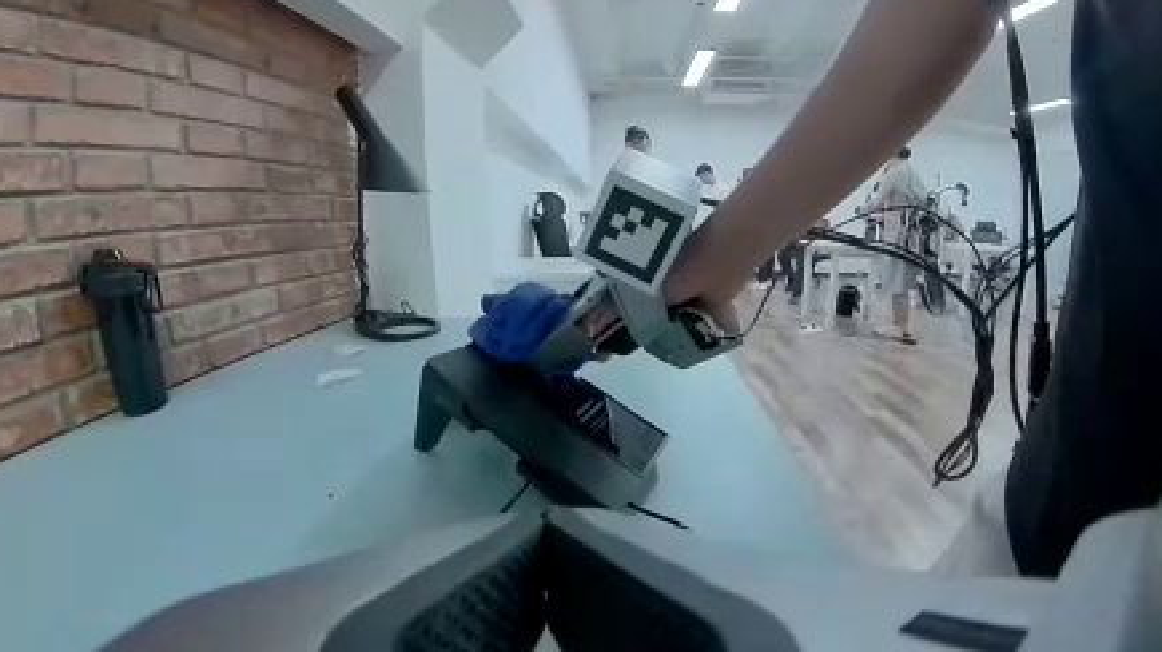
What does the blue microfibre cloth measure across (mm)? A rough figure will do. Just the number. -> 78
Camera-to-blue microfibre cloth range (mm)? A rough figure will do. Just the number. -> 341
